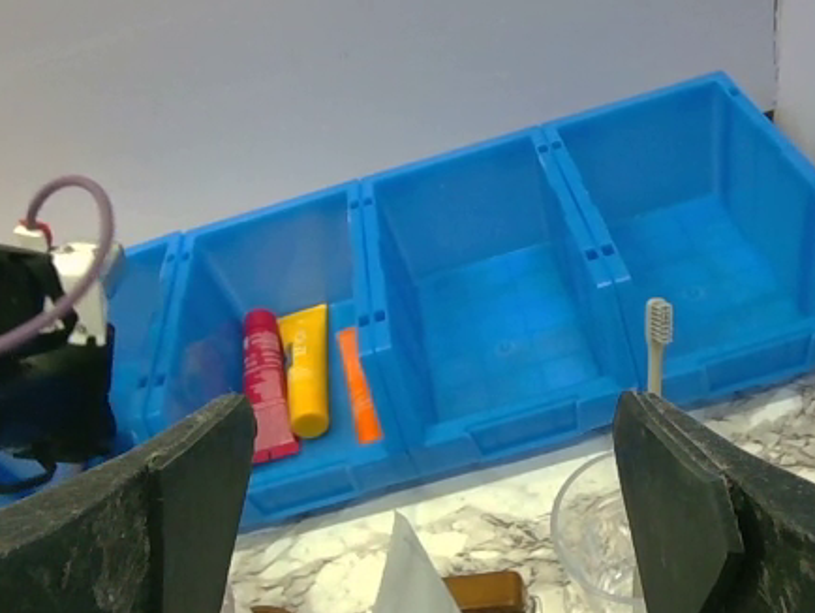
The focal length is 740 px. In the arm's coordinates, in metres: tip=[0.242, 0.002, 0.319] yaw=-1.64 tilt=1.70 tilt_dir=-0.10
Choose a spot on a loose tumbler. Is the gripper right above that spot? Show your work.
Loose tumbler: at (599, 538)
Spot straight below the gripper: below the picture
Error right in the picture ≈ 0.018 m
Error up in the picture ≈ 0.142 m
Picture right, in the arm's axes = (cos(yaw), sin(yaw)) = (cos(-1.64), sin(-1.64)) = (-0.069, -0.998)
Picture up, in the arm's axes = (-sin(yaw), cos(yaw)) = (0.998, -0.069)
Move = error right * picture right + error up * picture up = 0.018 * (-0.069, -0.998) + 0.142 * (0.998, -0.069) = (0.140, -0.028) m
Target = tip + move = (0.242, 0.002) + (0.140, -0.028) = (0.382, -0.026) m
Length of the move = sqrt(0.140^2 + (-0.028)^2) = 0.143 m
Lined up (within 0.02 m)? 0.143 >= 0.02, so no
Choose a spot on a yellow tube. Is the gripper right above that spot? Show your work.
Yellow tube: at (305, 369)
Spot straight below the gripper: below the picture
Error right in the picture ≈ -0.185 m
Error up in the picture ≈ 0.303 m
Picture right, in the arm's axes = (cos(yaw), sin(yaw)) = (cos(-1.64), sin(-1.64)) = (-0.069, -0.998)
Picture up, in the arm's axes = (-sin(yaw), cos(yaw)) = (0.998, -0.069)
Move = error right * picture right + error up * picture up = -0.185 * (-0.069, -0.998) + 0.303 * (0.998, -0.069) = (0.315, 0.164) m
Target = tip + move = (0.242, 0.002) + (0.315, 0.164) = (0.557, 0.166) m
Length of the move = sqrt(0.315^2 + 0.164^2) = 0.355 m
Lined up (within 0.02 m)? 0.355 >= 0.02, so no
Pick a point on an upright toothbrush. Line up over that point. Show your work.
Upright toothbrush: at (658, 346)
Spot straight below the gripper: below the picture
Error right in the picture ≈ 0.066 m
Error up in the picture ≈ 0.155 m
Picture right, in the arm's axes = (cos(yaw), sin(yaw)) = (cos(-1.64), sin(-1.64)) = (-0.069, -0.998)
Picture up, in the arm's axes = (-sin(yaw), cos(yaw)) = (0.998, -0.069)
Move = error right * picture right + error up * picture up = 0.066 * (-0.069, -0.998) + 0.155 * (0.998, -0.069) = (0.150, -0.077) m
Target = tip + move = (0.242, 0.002) + (0.150, -0.077) = (0.392, -0.075) m
Length of the move = sqrt(0.150^2 + (-0.077)^2) = 0.169 m
Lined up before the move (within 0.02 m)? 0.169 >= 0.02, so no
